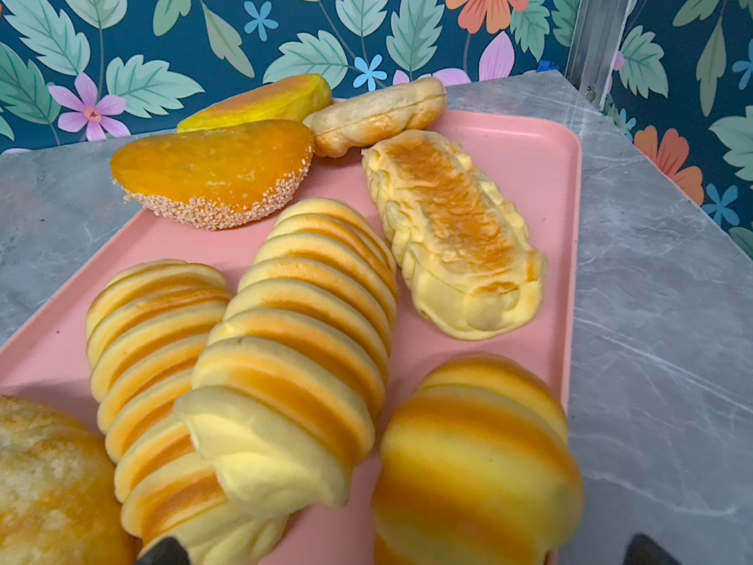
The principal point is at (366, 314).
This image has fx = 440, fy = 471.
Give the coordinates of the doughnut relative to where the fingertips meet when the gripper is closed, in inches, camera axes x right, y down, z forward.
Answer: (-0.6, -6.4, 6.8)
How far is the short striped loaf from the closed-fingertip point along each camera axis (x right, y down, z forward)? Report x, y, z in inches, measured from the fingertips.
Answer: (0.9, -0.1, 1.2)
